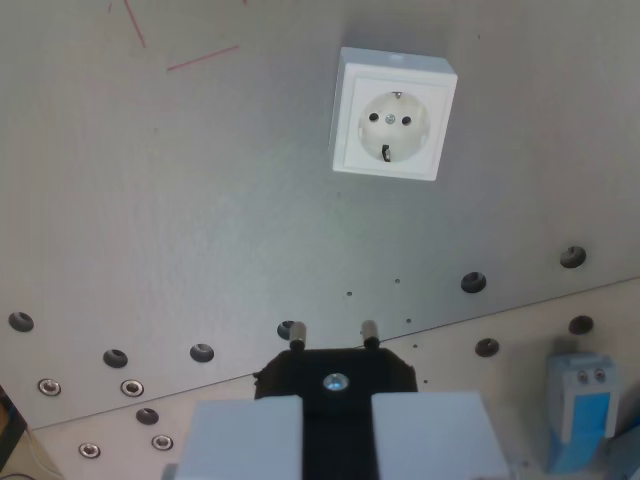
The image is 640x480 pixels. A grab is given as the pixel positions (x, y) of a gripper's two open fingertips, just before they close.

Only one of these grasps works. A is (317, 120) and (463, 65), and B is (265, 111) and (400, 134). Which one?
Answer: A

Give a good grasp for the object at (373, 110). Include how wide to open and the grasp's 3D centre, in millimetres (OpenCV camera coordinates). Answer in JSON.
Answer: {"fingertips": [[317, 103], [455, 118]], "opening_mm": 82, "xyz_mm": [38, -79, 358]}

